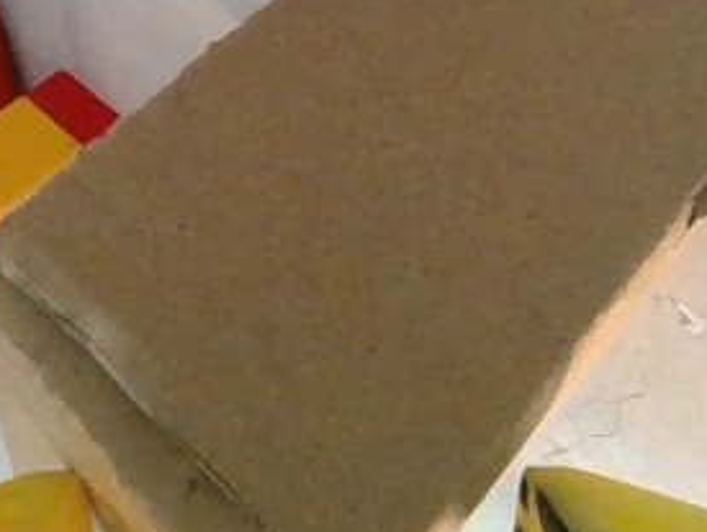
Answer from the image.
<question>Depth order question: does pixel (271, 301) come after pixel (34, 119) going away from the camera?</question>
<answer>no</answer>
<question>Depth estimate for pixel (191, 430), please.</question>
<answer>It's roughly 7.8 centimeters from the lens.</answer>
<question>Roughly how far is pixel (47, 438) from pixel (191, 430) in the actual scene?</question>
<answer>About 1.9 centimeters, straight-line.</answer>
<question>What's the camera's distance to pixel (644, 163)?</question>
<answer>It's 9.6 centimeters away.</answer>
